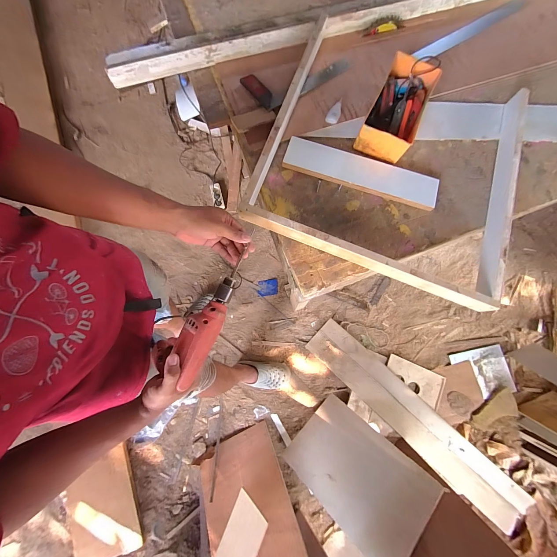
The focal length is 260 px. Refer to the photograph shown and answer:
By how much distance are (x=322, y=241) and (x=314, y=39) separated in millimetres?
530

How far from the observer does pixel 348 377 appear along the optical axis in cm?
123.9

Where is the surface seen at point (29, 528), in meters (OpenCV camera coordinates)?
(-1.096, 1.097, 1.121)

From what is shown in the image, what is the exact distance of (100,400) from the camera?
0.491 meters

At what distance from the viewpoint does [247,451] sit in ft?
3.722

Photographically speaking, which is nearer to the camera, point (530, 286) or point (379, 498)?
point (379, 498)

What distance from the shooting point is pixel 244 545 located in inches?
32.77

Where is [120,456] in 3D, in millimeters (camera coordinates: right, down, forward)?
(-705, 794, 1137)

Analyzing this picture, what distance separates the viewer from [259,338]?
4.265ft

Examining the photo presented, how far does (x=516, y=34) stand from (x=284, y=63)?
2.345 feet

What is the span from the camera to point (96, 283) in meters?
0.393

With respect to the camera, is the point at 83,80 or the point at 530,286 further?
the point at 83,80

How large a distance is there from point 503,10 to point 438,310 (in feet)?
3.799

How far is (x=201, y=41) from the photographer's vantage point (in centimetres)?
66.8

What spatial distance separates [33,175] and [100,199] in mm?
75

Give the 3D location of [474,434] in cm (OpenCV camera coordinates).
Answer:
(91.7, 73.4, 119.6)

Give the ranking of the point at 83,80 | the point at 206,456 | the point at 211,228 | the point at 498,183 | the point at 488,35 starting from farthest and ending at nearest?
the point at 83,80
the point at 206,456
the point at 488,35
the point at 498,183
the point at 211,228

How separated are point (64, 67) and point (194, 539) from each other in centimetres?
269.4

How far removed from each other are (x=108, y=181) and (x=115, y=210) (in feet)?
0.142

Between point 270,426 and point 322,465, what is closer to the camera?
point 322,465

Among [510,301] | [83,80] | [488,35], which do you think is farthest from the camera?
[83,80]

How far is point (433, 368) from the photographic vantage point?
1.266 metres

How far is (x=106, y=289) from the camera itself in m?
0.412
